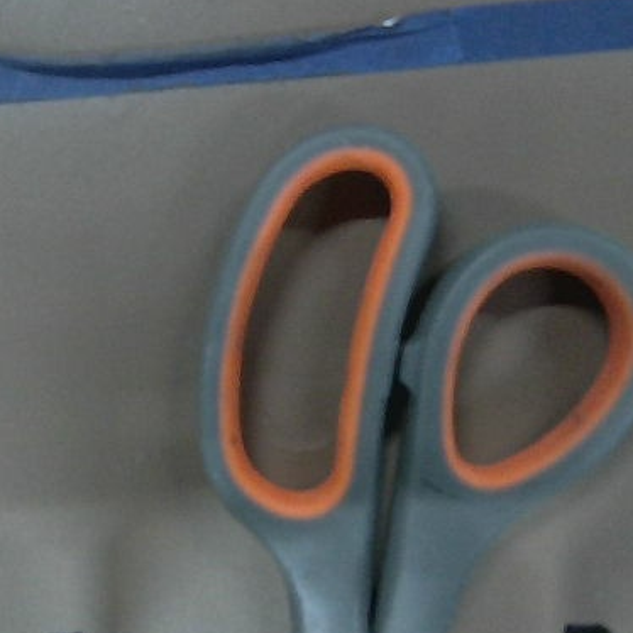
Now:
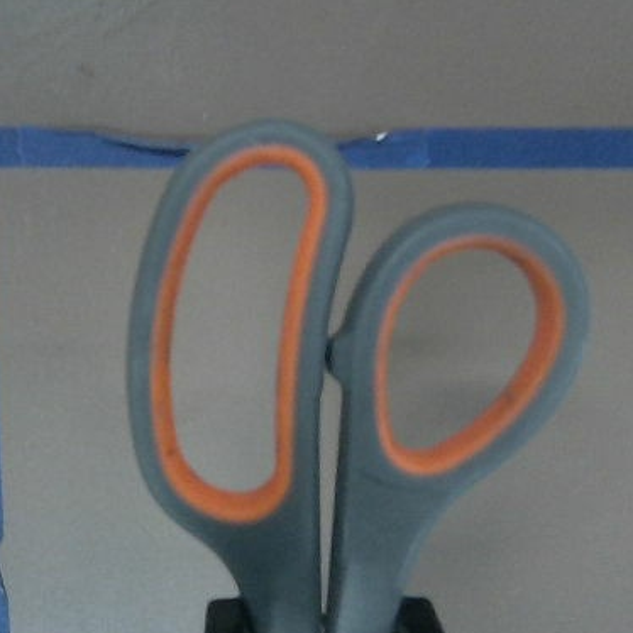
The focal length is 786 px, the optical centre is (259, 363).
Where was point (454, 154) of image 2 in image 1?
[495, 41]
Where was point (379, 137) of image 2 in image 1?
[389, 23]
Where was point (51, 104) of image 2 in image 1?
out of view
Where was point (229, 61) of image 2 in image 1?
out of view
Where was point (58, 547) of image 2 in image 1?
out of view
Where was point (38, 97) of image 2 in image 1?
out of view
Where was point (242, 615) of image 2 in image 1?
on the gripper
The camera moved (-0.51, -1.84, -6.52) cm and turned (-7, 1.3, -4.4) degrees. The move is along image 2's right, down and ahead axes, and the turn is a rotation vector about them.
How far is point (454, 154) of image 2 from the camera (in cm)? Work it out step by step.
Match in image 1: (495, 41)
Lens distortion: small
Without the rotation = (495, 41) rotated by (7, -1.3, 4.4) degrees = (518, -55)
Parallax in y = -55 − 154 = -209 px
Pixels from centre = -55 − 363 = -418 px
Depth = (focal length × move down − pixels from centre × move ahead) ÷ parallax = (786 × (-1.84) − (-418) × (-6.52)) ÷ (-209) = (-1446.24 − 2725.36) ÷ (-209) = -4171.6 ÷ (-209) = 20.0 cm
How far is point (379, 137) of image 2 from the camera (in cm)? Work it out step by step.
Match in image 1: (389, 23)
Lens distortion: small
Without the rotation = (389, 23) rotated by (7, -1.3, 4.4) degrees = (409, -85)
Parallax in y = -85 − 137 = -222 px
Pixels from centre = -85 − 363 = -448 px
Depth = (focal length × move down − pixels from centre × move ahead) ÷ parallax = (786 × (-1.84) − (-448) × (-6.52)) ÷ (-222) = (-1446.24 − 2920.96) ÷ (-222) = -4367.2 ÷ (-222) = 19.7 cm
